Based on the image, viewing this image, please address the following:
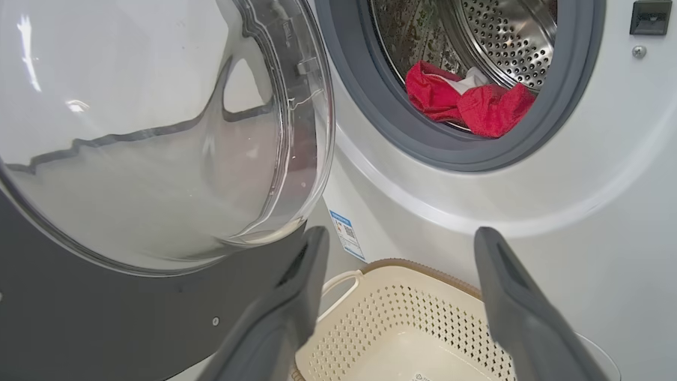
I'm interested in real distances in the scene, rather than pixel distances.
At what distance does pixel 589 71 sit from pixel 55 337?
383mm

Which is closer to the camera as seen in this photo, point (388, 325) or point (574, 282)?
point (574, 282)

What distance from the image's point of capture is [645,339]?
30.3cm

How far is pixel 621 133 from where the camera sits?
0.802ft

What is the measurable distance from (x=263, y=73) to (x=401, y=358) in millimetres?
456

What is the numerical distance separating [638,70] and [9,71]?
368 mm

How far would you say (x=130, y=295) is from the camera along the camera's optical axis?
0.871ft

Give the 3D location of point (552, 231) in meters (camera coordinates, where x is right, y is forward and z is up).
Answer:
(0.202, 0.325, -0.039)

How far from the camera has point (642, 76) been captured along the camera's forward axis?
0.713ft

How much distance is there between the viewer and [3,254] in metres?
0.200

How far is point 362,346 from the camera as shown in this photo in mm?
576

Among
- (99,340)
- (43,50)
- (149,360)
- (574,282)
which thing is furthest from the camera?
(574,282)

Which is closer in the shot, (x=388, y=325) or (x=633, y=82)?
(x=633, y=82)

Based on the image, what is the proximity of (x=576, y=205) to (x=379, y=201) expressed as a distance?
0.940 ft

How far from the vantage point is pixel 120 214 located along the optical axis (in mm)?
240

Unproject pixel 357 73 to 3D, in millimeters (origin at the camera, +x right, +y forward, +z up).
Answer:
(24, 470, 151)

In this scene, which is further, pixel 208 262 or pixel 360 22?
pixel 360 22

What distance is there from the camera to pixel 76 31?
0.213 m

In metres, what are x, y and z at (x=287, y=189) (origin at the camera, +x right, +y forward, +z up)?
(-0.042, 0.318, 0.001)

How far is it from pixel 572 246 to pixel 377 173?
27.6 cm

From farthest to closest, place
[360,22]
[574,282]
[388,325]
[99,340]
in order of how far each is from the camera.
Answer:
[388,325], [360,22], [574,282], [99,340]

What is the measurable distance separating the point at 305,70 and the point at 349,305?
35.2 cm

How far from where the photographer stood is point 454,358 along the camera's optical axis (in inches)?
20.52
